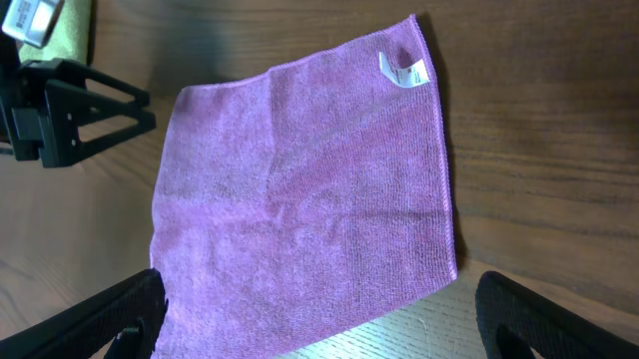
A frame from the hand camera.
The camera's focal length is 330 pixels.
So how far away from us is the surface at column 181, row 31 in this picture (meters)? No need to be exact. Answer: 0.37 meters
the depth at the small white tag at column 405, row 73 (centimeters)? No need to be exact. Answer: 23 centimeters
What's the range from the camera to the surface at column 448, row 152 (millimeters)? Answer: 212 millimeters
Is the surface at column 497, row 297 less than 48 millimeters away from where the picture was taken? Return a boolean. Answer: false
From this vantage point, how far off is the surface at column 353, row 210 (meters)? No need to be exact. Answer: 0.23 meters
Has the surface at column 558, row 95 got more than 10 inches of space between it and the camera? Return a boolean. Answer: false
